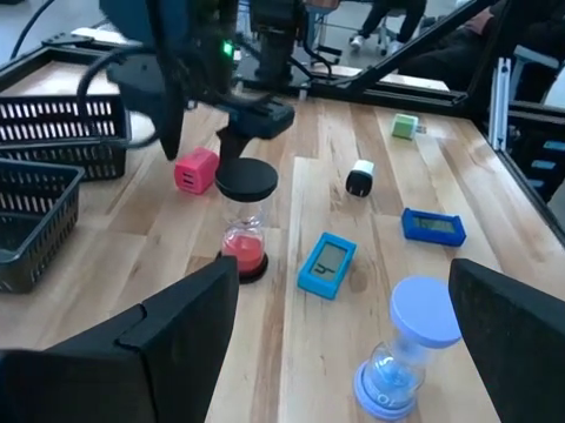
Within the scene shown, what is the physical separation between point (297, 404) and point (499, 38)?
63.1 cm

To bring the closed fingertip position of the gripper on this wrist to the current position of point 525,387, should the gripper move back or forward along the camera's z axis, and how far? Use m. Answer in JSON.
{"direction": "back", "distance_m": 0.037}

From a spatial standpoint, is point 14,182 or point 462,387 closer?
point 462,387

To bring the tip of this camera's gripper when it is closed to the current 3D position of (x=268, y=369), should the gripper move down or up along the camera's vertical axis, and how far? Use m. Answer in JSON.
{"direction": "down", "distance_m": 0.094}

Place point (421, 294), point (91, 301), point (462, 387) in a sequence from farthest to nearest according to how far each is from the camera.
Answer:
point (91, 301)
point (462, 387)
point (421, 294)

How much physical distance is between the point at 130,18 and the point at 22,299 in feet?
0.73

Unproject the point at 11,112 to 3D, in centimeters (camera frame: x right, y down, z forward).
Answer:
(-29.8, -10.9, 44.0)

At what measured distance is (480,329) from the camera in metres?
0.09

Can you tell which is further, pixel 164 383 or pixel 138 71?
pixel 138 71

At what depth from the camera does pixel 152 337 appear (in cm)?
6.4

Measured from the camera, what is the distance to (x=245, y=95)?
64.5cm

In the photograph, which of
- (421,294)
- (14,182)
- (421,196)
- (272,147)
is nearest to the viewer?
(421,294)

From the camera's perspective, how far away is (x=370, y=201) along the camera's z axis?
0.45m

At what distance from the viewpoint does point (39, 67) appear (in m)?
0.63

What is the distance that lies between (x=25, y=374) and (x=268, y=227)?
1.163 feet

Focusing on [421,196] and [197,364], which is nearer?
[197,364]

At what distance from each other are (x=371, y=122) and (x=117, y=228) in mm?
421

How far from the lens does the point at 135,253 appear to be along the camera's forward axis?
34.9 centimetres

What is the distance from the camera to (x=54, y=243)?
1.077 feet

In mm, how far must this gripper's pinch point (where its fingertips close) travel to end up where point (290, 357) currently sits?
198

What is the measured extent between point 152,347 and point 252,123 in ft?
0.95

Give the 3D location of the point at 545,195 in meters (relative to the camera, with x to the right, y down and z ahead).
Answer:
(0.542, -0.033, 0.745)

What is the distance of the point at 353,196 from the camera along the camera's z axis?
45.1 cm

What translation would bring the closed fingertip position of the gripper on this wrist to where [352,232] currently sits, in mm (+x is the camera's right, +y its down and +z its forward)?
(56, 1, 292)

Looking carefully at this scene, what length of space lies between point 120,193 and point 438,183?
1.262 ft

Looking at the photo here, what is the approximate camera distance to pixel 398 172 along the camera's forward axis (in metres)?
0.51

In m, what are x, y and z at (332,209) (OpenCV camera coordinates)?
(0.057, -0.002, 0.426)
